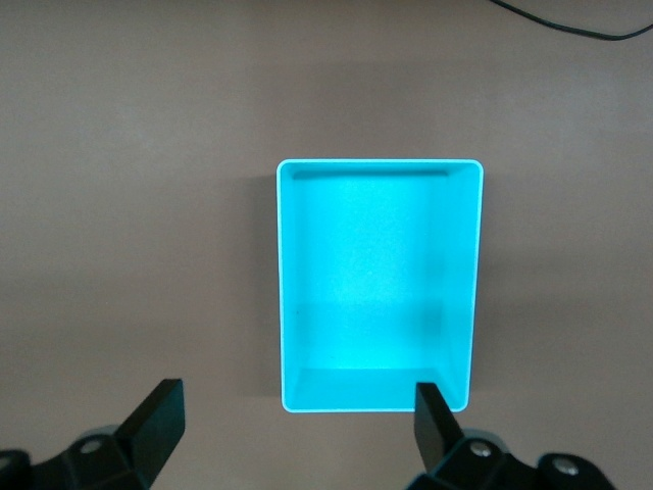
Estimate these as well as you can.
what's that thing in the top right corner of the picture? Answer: it's a thin black cable.
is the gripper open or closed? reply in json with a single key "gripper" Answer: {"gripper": "open"}
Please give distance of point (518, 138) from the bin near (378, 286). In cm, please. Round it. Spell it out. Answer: Twenty-nine centimetres.
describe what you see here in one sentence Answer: an empty bright blue rectangular bin sits on a plain grayish-brown surface, with two black gripper fingers at the bottom and a bit of black cable at the top right.
